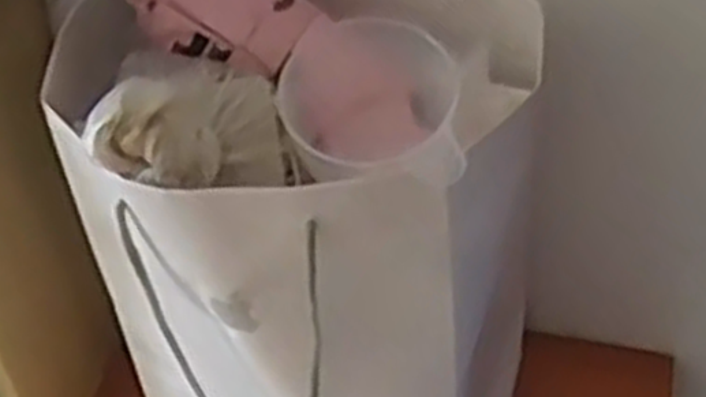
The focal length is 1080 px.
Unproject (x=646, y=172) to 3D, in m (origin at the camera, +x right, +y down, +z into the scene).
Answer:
(0.181, -0.016, 0.652)

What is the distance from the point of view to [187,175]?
45.7 centimetres

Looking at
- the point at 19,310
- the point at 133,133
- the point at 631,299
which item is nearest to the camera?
the point at 133,133

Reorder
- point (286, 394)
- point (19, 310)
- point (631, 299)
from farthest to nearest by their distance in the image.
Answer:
point (631, 299), point (19, 310), point (286, 394)

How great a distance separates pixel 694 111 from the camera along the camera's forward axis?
24.50 inches

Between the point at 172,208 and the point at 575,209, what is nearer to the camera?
the point at 172,208

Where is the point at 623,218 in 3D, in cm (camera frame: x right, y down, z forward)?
(17.1, 1.3, 67.1)

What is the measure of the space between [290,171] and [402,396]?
125 millimetres

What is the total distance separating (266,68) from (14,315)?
212 millimetres

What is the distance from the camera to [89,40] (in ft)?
1.681

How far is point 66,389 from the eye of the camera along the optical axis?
0.679 meters

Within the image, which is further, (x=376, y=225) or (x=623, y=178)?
(x=623, y=178)

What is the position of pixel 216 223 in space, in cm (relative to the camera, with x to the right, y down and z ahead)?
(-5.5, 1.0, 44.6)

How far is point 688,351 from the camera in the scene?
700 millimetres

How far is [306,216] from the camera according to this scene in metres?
0.445

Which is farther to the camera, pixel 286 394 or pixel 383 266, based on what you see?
pixel 286 394

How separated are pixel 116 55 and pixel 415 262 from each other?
0.179m

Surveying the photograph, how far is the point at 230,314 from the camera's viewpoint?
0.491m

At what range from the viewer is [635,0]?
579 mm

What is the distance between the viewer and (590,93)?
624 mm

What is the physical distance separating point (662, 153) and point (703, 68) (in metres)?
0.064

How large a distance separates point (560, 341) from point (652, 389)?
0.069 metres

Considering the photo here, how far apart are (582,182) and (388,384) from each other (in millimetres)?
214
